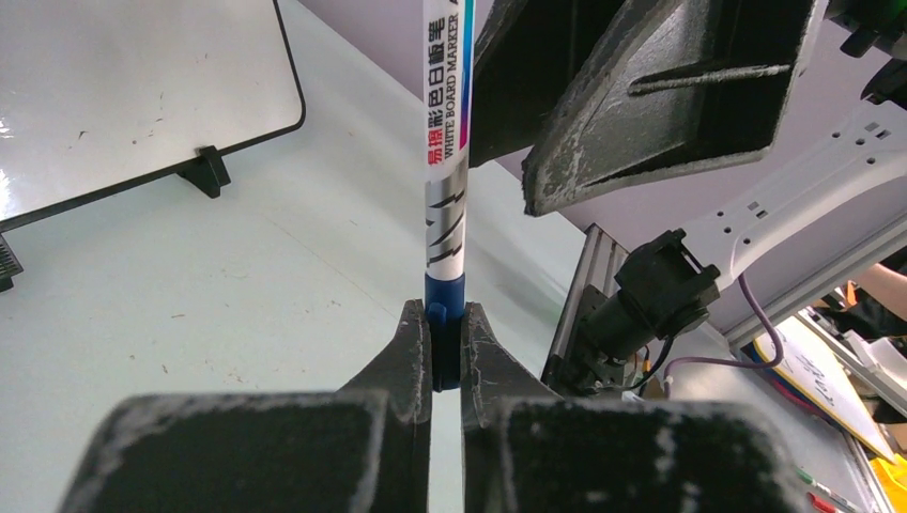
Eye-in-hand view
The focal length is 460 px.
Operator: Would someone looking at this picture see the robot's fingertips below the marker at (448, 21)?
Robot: Yes.
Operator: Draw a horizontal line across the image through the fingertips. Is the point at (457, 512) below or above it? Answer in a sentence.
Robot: The point at (457, 512) appears below the fingertips in the image.
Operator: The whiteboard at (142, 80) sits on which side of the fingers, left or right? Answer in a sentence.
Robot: From the hand's current position, the whiteboard at (142, 80) is to the left.
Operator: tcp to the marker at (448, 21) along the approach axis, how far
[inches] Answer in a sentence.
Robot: Along where the gripper points, the separation between its tips and the marker at (448, 21) is 0.3 in.
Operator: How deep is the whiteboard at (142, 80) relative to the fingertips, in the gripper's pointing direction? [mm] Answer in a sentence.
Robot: Counting only the direction the gripper points, the whiteboard at (142, 80) is ahead of the jaw tips by 209 mm.
